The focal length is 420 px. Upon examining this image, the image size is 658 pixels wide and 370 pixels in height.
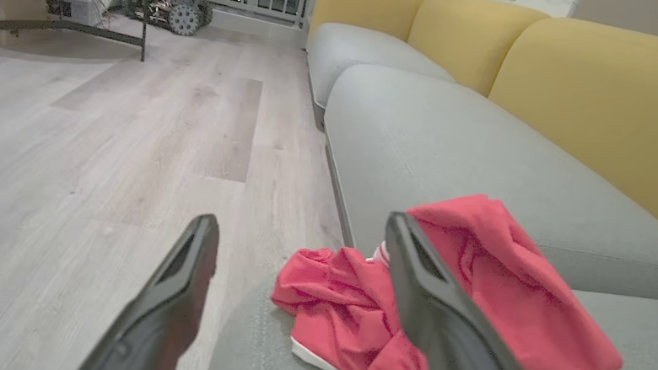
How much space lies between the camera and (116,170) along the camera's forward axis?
1.179 meters

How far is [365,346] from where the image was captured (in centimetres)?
32.6

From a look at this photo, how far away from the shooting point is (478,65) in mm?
1779

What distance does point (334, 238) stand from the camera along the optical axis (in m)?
1.142

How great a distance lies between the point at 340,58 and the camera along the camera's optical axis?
5.683 feet

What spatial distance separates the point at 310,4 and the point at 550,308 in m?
3.632

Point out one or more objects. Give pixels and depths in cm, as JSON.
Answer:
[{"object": "seat ran yellow backrests", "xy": [644, 135], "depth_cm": 99.4}]

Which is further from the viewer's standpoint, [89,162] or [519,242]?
[89,162]

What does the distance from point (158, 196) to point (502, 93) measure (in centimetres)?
128.8

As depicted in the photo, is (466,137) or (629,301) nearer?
(629,301)

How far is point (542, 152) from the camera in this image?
3.365ft

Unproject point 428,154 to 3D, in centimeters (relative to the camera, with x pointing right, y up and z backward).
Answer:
(19.9, 6.1, -86.7)

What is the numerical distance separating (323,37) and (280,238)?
1482mm

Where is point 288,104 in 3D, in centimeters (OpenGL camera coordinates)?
(-20.2, 39.4, -206.5)

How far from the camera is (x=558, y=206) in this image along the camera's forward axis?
0.765 m

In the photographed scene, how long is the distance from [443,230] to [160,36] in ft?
9.453

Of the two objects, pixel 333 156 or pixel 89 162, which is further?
pixel 333 156

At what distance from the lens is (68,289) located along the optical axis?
779 millimetres
